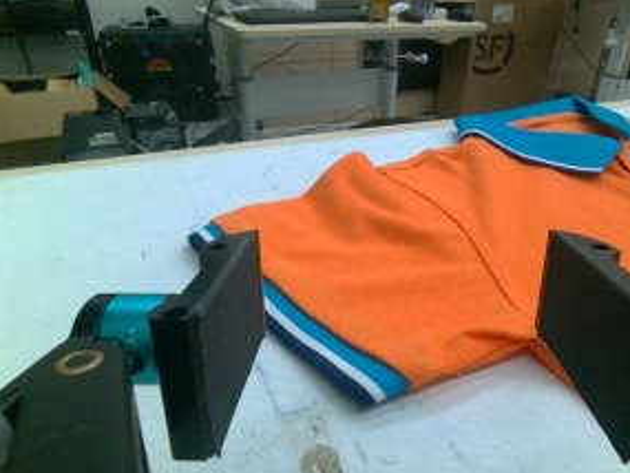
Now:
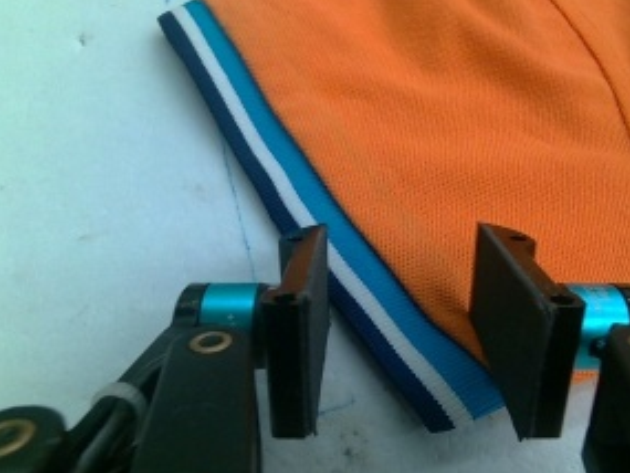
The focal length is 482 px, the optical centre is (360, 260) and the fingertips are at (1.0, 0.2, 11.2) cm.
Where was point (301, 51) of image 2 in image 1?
[272, 241]
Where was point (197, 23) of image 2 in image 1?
[211, 233]
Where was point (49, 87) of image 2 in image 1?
[124, 280]
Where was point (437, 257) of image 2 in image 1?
[359, 323]
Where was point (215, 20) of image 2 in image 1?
[221, 232]
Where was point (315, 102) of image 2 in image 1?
[282, 264]
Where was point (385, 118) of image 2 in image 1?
[326, 267]
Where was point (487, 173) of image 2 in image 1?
[390, 284]
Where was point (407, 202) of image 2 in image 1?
[341, 301]
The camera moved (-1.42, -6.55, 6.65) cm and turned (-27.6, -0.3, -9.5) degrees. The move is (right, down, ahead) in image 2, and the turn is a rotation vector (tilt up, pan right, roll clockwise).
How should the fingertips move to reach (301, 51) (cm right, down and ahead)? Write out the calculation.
Same point in image 1: (272, 241)
Lens distortion: small
Corrected for the turn = (272, 241) rotated by (27.6, 0.3, 9.5) degrees = (287, -33)
Shift in y = -33 - 51 = -84 px
Pixels from centre = -33 - 260 = -293 px
Depth = (focal length * move down - pixels from centre * move ahead) / shift = (482 * (-6.55) - (-293) * 6.65) / (-84) = (-3157.1 - (-1948.45)) / (-84) = -1208.65 / (-84) = 14.4 cm
Right of the camera = (x - centre x) * depth / focal length = (301 - 360) * 14.4 / 482 = -1.8 cm
Down from the camera = (y - centre y) * depth / focal length = (51 - 260) * 14.4 / 482 = -6.2 cm
Offset = (right, down, depth) - fingertips = (-1.8, -6.2, 14.4) - (1.0, 0.2, 11.2) = (-2.8, -6.4, 3.2) cm
If I closed now, would that point be between the fingertips? no
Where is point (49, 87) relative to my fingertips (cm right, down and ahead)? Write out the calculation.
Same point in image 1: (124, 280)
Lens distortion: small
Corrected for the turn = (124, 280) rotated by (27.6, 0.3, 9.5) degrees = (118, -13)
Shift in y = -13 - 87 = -100 px
Pixels from centre = -13 - 260 = -273 px
Depth = (focal length * move down - pixels from centre * move ahead) / shift = (482 * (-6.55) - (-273) * 6.65) / (-100) = (-3157.1 - (-1815.45)) / (-100) = -1341.65 / (-100) = 13.4 cm
Right of the camera ~ -8.8 cm
Down from the camera ~ -4.9 cm
Offset = (right, down, depth) - fingertips = (-8.8, -4.9, 13.4) - (1.0, 0.2, 11.2) = (-9.8, -5.1, 2.2) cm
If I closed now, would that point be between the fingertips? no
